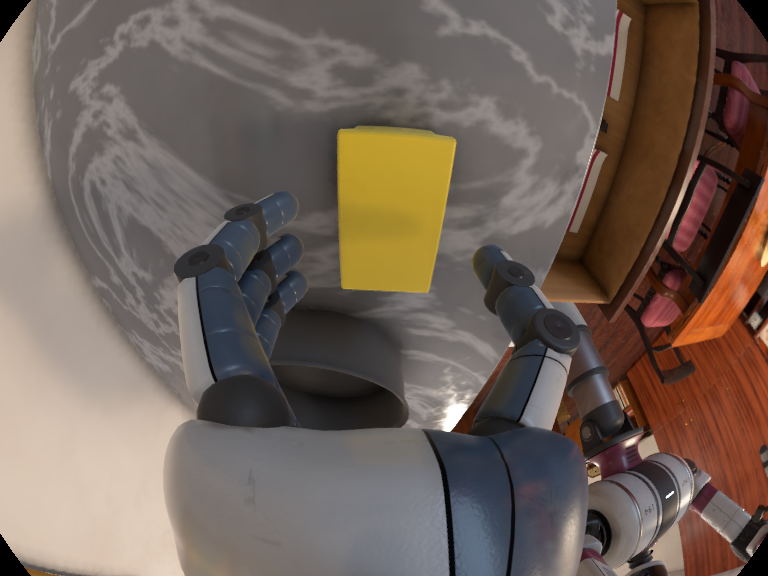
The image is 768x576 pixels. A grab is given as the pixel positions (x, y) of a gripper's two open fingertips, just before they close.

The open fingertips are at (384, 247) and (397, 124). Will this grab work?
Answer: No

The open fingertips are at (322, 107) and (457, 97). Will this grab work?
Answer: No

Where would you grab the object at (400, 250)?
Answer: [[328, 200], [450, 207]]

